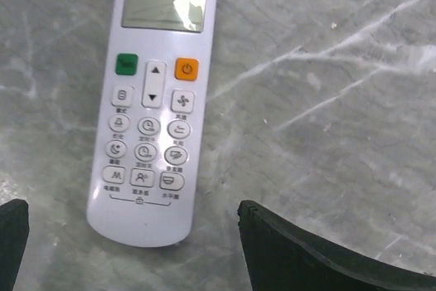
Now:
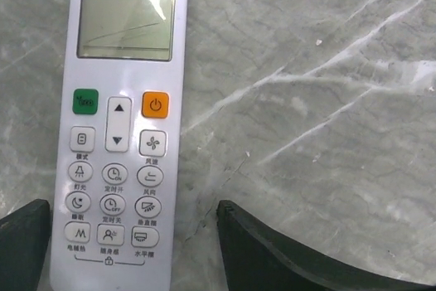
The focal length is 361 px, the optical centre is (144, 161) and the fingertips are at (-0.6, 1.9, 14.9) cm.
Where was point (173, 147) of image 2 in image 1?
[200, 106]
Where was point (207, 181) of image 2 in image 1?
[227, 143]
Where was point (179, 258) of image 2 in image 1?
[200, 209]
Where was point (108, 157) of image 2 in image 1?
[143, 112]
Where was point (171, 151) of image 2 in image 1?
[198, 109]
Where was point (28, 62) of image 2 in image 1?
[76, 33]
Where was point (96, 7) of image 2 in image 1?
out of view
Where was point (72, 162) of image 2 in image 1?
[112, 114]
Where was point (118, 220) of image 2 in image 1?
[149, 166]
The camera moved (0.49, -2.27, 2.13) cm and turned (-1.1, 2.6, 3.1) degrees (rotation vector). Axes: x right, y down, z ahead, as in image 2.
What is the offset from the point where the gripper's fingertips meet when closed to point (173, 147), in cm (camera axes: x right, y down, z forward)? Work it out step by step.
In image 1: (200, 106)
Lens distortion: small
Without the rotation = (200, 106) rotated by (1.1, -2.6, -3.1) degrees = (180, 97)
Parallax in y = 97 - 147 = -50 px
Pixels from centre = 97 - 161 = -64 px
Depth = (focal length * move down - pixels from centre * move ahead) / parallax = (361 * (-2.27) - (-64) * 2.13) / (-50) = (-819.47 - (-136.32)) / (-50) = -683.15 / (-50) = 13.7 cm
Right of the camera = (x - centre x) * depth / focal length = (173 - 144) * 13.7 / 361 = 1.1 cm
Down from the camera = (y - centre y) * depth / focal length = (147 - 161) * 13.7 / 361 = -0.5 cm
From the fingertips = (right, down, depth) - fingertips = (1.1, -0.5, 13.7) - (-0.6, 1.9, 14.9) = (1.7, -2.4, -1.2) cm
Is that point where the fingertips would close? no
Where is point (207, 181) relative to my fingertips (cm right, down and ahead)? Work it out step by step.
In image 1: (227, 143)
Lens distortion: small
Without the rotation = (227, 143) rotated by (1.1, -2.6, -3.1) degrees = (209, 132)
Parallax in y = 132 - 181 = -49 px
Pixels from centre = 132 - 161 = -29 px
Depth = (focal length * move down - pixels from centre * move ahead) / parallax = (361 * (-2.27) - (-29) * 2.13) / (-49) = (-819.47 - (-61.77)) / (-49) = -757.7 / (-49) = 15.5 cm
Right of the camera = (x - centre x) * depth / focal length = (207 - 144) * 15.5 / 361 = 2.7 cm
Down from the camera = (y - centre y) * depth / focal length = (181 - 161) * 15.5 / 361 = 0.9 cm
From the fingertips = (right, down, depth) - fingertips = (2.7, 0.9, 15.5) - (-0.6, 1.9, 14.9) = (3.3, -1.0, 0.6) cm
Is that point where the fingertips would close? maybe
